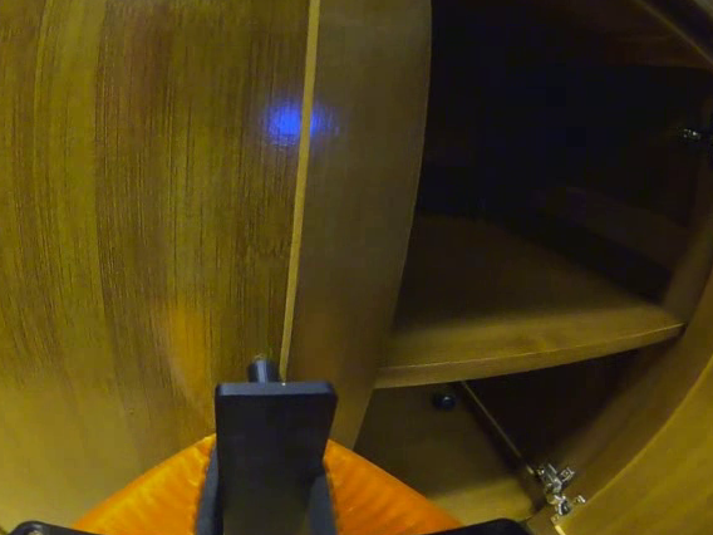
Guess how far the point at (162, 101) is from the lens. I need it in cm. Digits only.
8.4
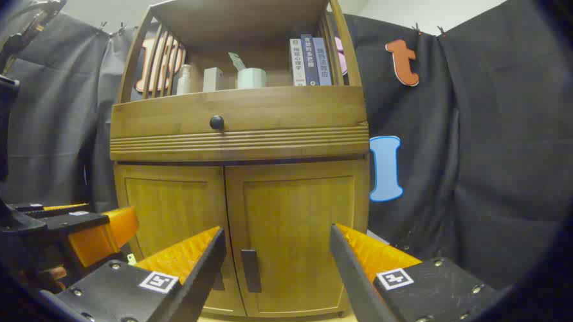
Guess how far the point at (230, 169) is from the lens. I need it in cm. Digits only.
36.6
